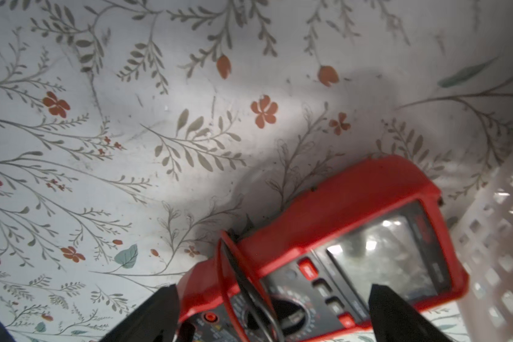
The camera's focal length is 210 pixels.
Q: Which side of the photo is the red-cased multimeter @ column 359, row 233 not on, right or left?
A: left
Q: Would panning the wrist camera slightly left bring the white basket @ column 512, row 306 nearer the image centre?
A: no
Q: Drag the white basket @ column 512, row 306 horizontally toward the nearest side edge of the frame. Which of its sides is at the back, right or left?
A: left
